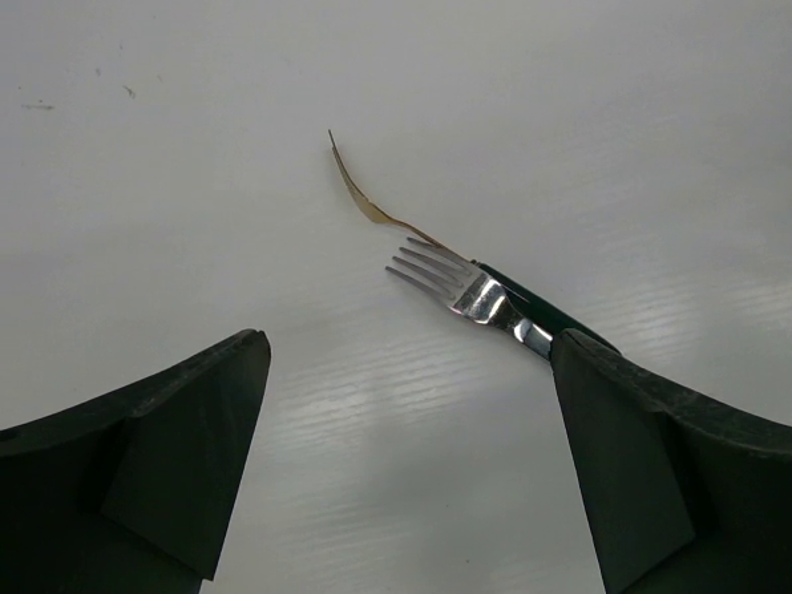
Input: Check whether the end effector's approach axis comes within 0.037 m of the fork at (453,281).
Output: no
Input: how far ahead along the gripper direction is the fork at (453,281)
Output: 88 mm
